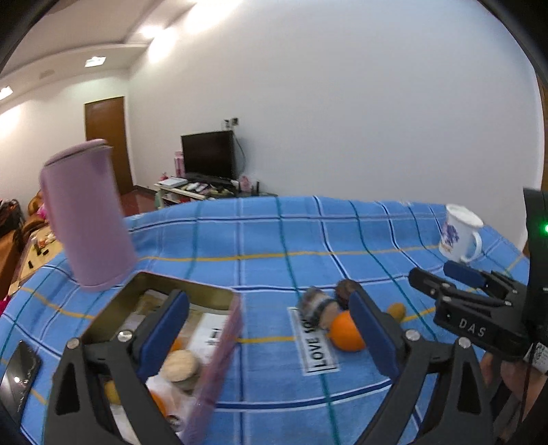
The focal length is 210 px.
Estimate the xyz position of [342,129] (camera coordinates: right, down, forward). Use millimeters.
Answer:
(490, -686, 1192)

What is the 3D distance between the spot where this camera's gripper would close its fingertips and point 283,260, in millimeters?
205

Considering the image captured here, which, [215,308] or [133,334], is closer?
[133,334]

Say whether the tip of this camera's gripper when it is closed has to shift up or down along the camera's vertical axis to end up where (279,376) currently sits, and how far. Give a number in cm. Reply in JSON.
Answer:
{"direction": "down", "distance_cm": 10.2}

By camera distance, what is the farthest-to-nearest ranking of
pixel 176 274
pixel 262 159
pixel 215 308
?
pixel 262 159 → pixel 176 274 → pixel 215 308

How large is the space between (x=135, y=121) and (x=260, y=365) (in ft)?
13.69

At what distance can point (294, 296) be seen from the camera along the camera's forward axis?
0.27 meters

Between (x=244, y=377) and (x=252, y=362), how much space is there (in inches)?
0.75

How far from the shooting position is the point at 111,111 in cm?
264.7

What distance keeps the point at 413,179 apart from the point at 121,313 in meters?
1.44

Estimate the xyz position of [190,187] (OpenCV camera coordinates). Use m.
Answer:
(-0.764, -0.465, 1.928)

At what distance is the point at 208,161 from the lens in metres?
1.84

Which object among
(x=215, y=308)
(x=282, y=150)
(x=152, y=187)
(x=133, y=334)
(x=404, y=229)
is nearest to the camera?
(x=133, y=334)

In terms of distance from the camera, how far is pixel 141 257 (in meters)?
0.34

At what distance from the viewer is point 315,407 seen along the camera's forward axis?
0.440ft

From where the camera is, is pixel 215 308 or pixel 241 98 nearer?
pixel 215 308

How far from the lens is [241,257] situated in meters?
0.34

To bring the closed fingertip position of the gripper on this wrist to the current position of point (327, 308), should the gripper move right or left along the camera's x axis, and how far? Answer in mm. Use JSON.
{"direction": "right", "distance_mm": 64}

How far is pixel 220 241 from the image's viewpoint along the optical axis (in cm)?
35.6

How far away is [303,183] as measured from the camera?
1.53 meters

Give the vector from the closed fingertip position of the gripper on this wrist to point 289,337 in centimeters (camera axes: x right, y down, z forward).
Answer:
(2.4, 7.8, 7.9)

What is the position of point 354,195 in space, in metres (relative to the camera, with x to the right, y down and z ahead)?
(0.592, -0.262, 1.331)

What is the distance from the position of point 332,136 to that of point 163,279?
1366mm

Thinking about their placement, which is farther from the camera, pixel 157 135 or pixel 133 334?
pixel 157 135

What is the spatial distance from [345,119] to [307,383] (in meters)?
1.41

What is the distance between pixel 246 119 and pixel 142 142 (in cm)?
240.8

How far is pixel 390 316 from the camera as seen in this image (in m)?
0.08
